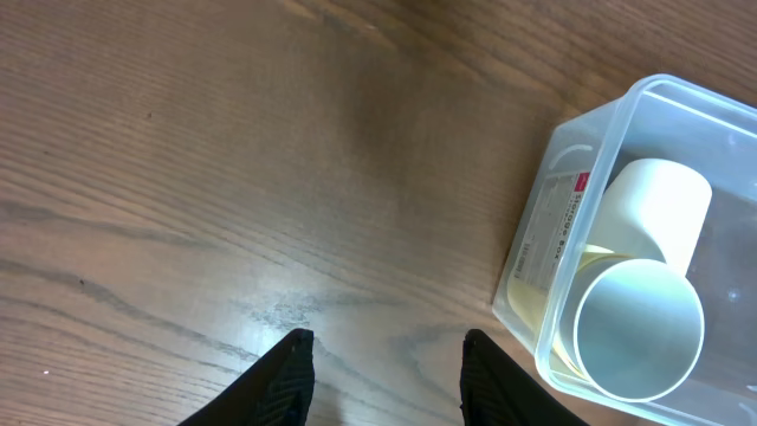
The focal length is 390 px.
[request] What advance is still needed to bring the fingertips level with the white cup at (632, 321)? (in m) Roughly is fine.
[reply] 0.10 m
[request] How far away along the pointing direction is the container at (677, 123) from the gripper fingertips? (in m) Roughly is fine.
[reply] 0.17 m
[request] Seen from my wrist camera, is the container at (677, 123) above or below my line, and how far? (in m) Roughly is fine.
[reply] up: 0.02 m
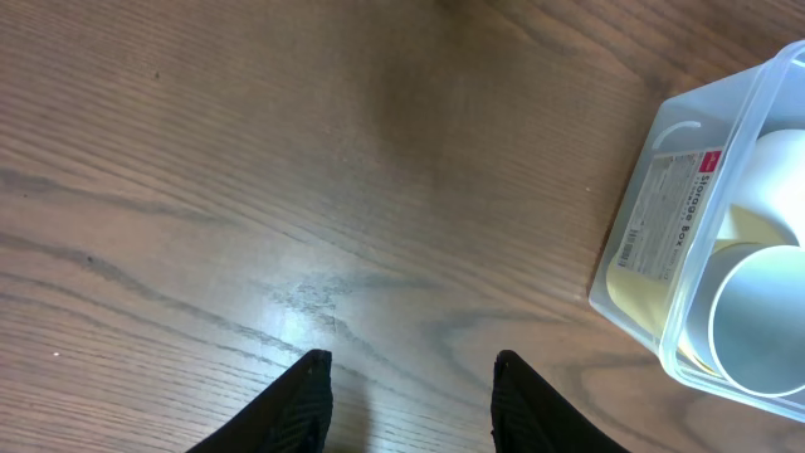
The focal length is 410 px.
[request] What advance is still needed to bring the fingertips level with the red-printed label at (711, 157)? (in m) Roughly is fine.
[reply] 0.13 m
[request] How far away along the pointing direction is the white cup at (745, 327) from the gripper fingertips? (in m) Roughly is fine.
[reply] 0.10 m
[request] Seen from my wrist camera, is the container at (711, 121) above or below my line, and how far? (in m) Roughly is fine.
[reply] up: 0.03 m
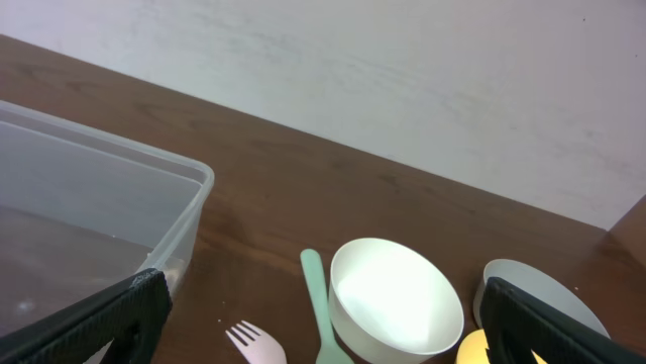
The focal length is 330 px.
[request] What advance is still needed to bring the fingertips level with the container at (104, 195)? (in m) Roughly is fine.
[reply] 0.18 m
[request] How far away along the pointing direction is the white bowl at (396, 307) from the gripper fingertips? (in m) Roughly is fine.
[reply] 0.17 m
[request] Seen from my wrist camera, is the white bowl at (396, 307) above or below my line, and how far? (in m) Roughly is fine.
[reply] down: 0.18 m
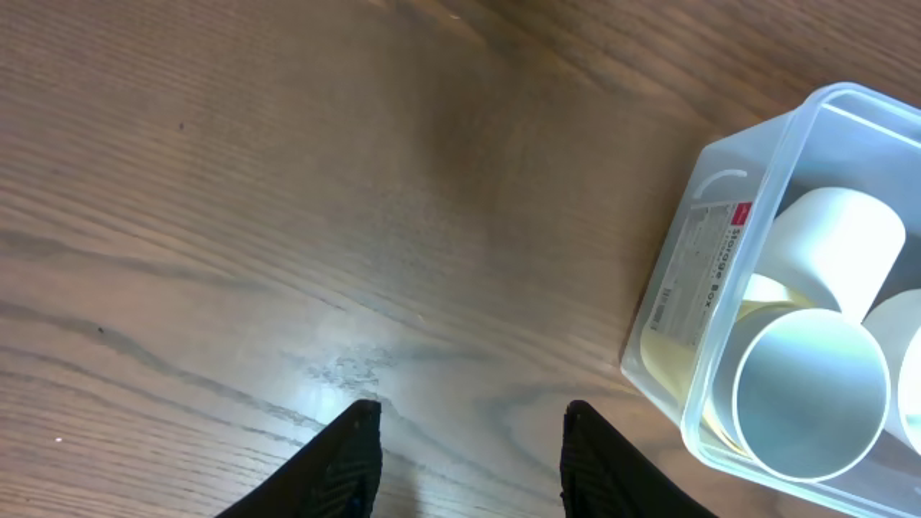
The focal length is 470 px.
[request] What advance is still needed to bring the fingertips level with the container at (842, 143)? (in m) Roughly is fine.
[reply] 0.17 m
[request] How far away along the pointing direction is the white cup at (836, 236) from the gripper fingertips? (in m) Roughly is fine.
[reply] 0.15 m
